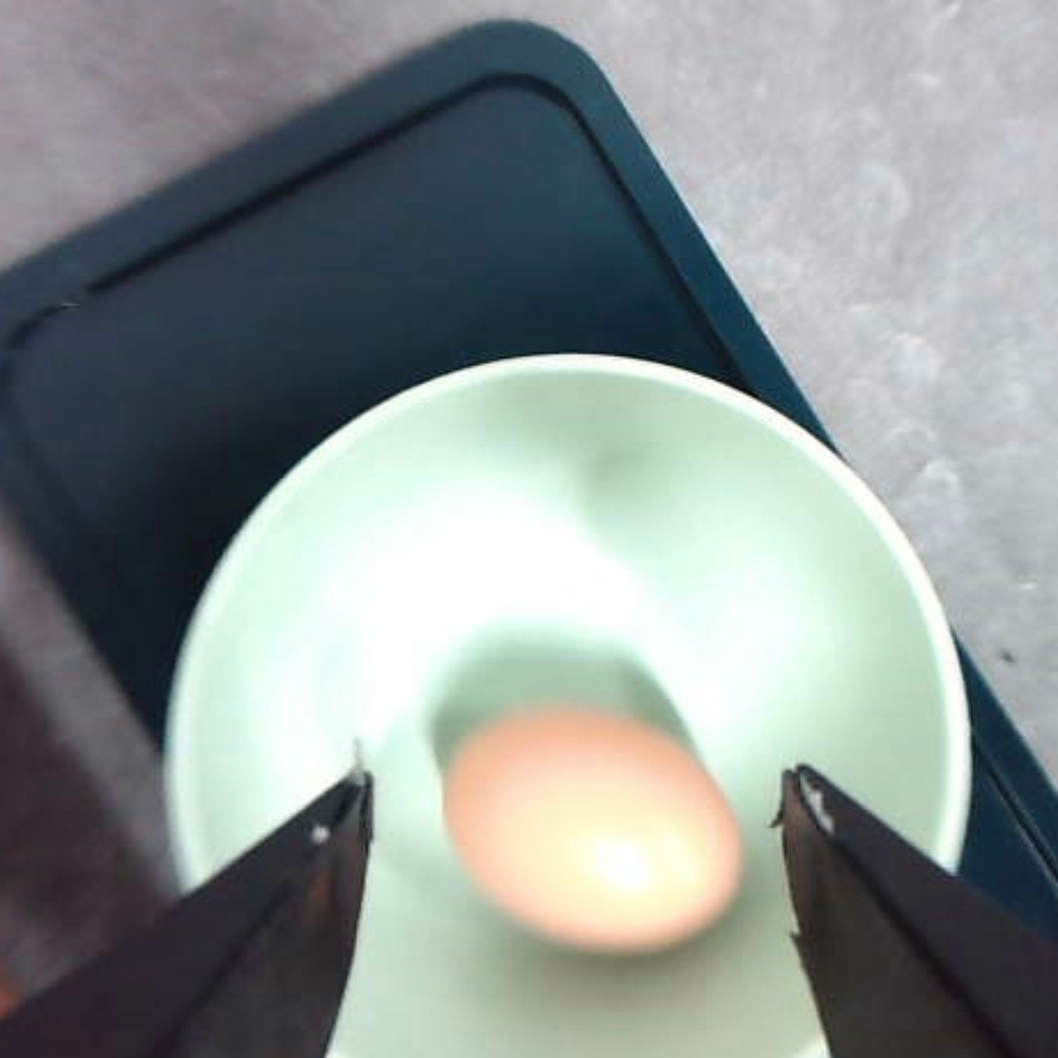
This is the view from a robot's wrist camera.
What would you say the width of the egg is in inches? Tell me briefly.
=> Probably around 2.3 inches.
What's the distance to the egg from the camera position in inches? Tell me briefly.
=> 8.1 inches from the camera.
